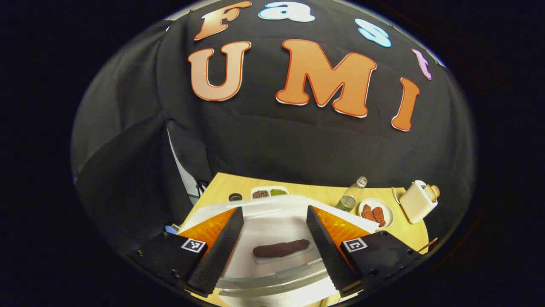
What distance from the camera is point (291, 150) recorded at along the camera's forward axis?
0.572m

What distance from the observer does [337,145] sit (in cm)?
52.2

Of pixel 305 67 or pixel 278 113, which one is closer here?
pixel 305 67

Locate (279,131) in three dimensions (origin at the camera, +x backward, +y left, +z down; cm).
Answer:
(-52.9, -2.7, -10.8)

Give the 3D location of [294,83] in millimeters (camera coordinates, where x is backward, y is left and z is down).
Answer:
(-403, -73, -279)

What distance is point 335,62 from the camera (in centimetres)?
32.6

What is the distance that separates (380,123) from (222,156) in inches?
30.62

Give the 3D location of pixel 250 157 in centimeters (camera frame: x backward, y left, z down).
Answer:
(-63.8, 10.6, 1.3)

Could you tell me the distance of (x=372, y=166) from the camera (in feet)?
1.803

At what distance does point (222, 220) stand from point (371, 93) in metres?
0.601

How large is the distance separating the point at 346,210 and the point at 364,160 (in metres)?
0.311

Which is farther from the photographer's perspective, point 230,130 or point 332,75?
point 230,130

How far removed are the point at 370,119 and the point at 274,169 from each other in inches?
20.01

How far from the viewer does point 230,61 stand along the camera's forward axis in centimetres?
37.7

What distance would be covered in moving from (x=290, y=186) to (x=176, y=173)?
729 mm

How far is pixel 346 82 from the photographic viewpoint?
366mm

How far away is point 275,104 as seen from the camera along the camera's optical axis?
465mm

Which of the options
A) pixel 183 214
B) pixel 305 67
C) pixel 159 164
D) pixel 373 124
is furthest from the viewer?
pixel 183 214

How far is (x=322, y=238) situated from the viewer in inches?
3.44

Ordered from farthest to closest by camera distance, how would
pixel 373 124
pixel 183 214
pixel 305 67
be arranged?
pixel 183 214 > pixel 373 124 > pixel 305 67

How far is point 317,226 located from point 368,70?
1.877 ft

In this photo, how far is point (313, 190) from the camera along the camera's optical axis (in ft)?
1.874
